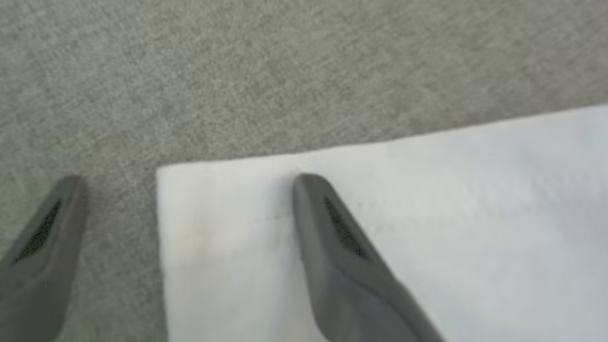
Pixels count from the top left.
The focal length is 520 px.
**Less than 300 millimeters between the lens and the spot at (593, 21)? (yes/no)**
Yes.

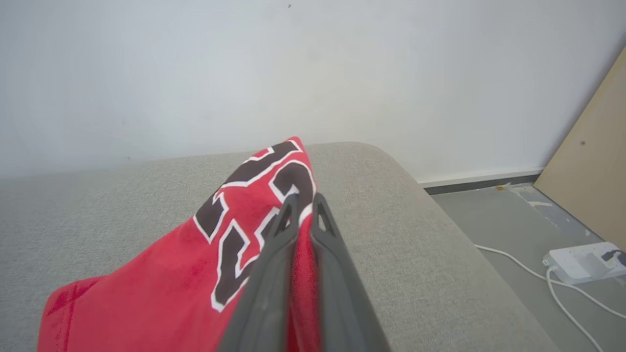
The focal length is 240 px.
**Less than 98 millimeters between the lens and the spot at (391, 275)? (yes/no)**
No.

